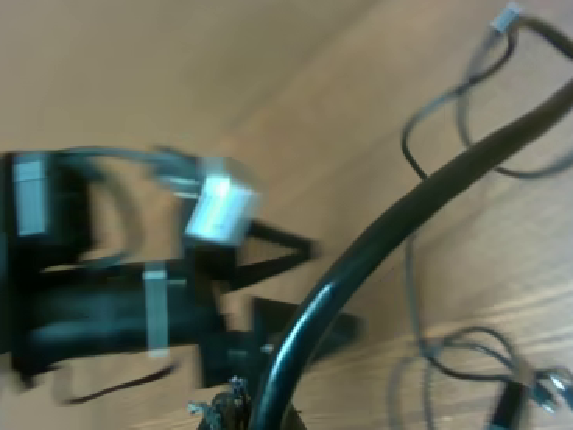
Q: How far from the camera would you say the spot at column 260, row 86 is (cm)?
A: Around 70.6 centimetres
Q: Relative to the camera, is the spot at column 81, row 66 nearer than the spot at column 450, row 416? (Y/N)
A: N
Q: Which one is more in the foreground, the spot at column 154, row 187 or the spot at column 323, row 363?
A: The spot at column 323, row 363
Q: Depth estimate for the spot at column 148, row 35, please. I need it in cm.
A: Around 58.3 centimetres
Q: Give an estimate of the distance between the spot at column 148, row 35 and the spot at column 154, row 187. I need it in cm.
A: Around 36.0 centimetres
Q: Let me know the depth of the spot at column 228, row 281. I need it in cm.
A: Around 31.9 centimetres
